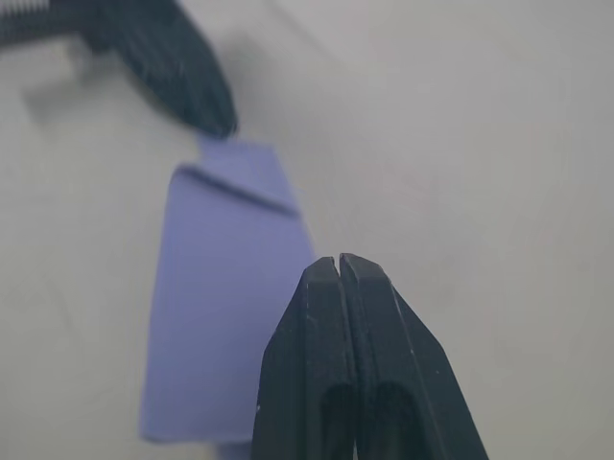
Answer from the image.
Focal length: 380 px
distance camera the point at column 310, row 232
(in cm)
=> 15.4 centimetres
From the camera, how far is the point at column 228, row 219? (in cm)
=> 14.1 centimetres
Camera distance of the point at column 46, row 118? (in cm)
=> 17.1 centimetres
